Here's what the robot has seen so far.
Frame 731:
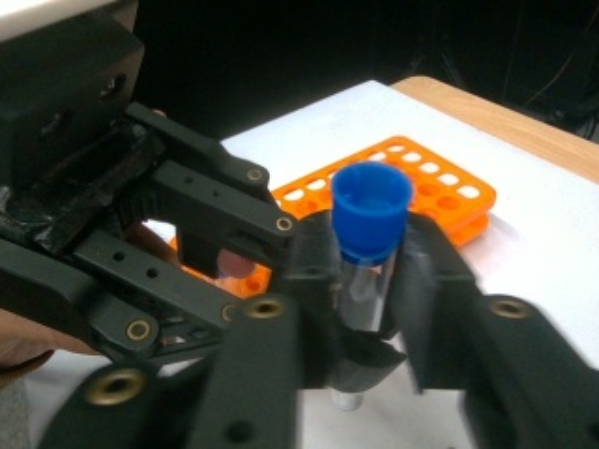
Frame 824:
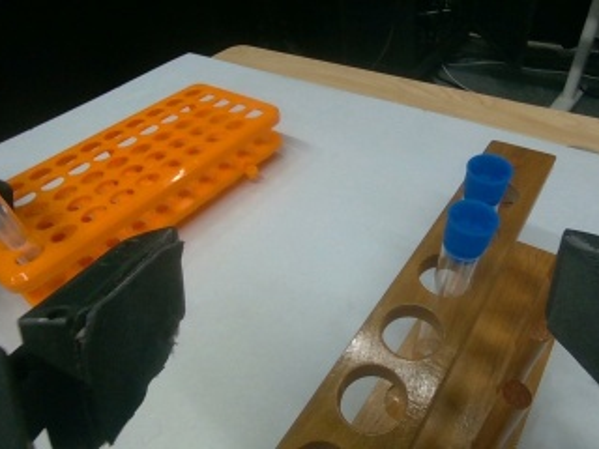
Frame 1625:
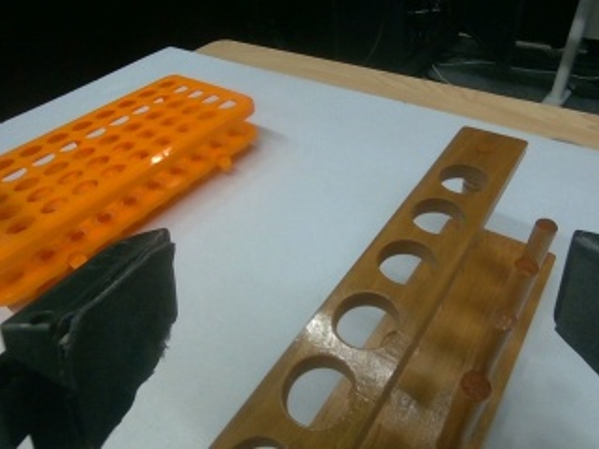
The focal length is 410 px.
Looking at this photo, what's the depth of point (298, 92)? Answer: 46.3cm.
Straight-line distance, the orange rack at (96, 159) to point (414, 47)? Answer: 167.5cm.
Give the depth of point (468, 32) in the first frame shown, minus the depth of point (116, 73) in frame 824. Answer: 22.6cm.
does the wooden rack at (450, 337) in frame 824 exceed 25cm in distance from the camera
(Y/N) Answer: N.
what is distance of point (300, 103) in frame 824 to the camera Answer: 46.9cm.
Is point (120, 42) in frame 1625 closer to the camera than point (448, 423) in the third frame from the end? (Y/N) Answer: N.
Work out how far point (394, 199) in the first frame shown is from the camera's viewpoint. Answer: 7.1cm.
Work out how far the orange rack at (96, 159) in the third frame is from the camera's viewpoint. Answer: 32.0cm.
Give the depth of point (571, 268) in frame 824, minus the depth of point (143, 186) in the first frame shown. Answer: -6.5cm.
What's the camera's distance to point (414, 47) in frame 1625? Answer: 169.6cm.
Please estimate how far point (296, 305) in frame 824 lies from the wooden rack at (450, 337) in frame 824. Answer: 13.6cm.
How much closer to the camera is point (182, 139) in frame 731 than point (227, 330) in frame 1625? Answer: 9.7cm.
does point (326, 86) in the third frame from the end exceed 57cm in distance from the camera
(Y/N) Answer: Y.
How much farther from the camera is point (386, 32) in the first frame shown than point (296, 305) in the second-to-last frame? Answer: 120.0cm.
